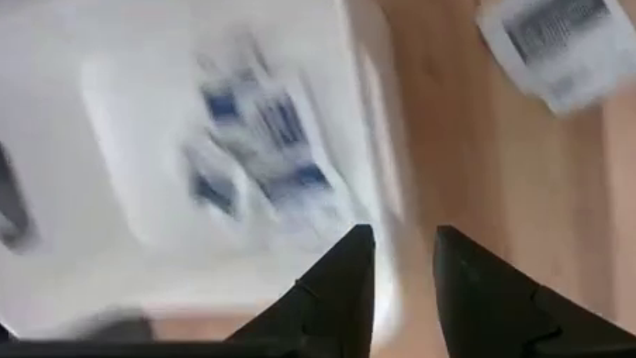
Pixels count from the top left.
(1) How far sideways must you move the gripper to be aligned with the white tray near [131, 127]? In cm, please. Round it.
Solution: 14 left
